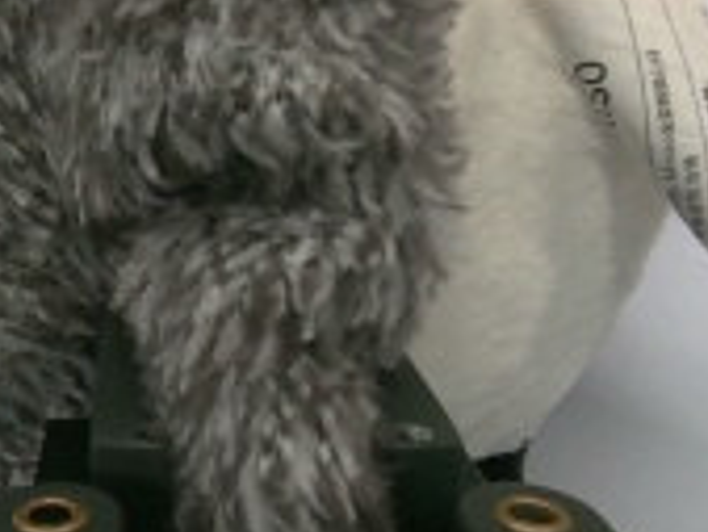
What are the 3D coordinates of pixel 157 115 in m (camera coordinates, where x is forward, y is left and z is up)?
(0.085, 0.019, 0.014)

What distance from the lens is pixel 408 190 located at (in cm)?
8.7

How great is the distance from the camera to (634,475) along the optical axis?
20.3cm

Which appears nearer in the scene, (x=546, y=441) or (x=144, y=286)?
(x=144, y=286)

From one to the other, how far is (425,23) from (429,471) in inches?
1.62

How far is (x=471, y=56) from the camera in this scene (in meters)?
0.122

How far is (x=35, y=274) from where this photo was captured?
98mm

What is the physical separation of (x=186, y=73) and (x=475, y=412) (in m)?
0.080

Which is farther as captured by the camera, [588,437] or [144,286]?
[588,437]

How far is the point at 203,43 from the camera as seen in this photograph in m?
0.084

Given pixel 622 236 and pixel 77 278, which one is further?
pixel 622 236

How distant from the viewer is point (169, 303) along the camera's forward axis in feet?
0.278

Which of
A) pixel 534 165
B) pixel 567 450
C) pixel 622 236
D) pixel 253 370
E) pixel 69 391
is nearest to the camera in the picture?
pixel 253 370

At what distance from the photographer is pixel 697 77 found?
0.116 meters

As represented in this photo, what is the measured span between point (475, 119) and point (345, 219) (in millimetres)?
45

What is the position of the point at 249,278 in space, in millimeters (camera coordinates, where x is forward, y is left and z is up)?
(83, 10, -1)

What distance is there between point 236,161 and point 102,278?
22 mm

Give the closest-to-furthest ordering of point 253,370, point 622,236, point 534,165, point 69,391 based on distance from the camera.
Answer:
point 253,370
point 69,391
point 534,165
point 622,236

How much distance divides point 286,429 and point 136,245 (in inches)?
1.04

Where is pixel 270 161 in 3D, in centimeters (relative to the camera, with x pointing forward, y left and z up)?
(8.4, 0.8, 1.0)

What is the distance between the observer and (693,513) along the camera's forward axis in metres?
0.198

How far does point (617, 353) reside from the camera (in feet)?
0.711
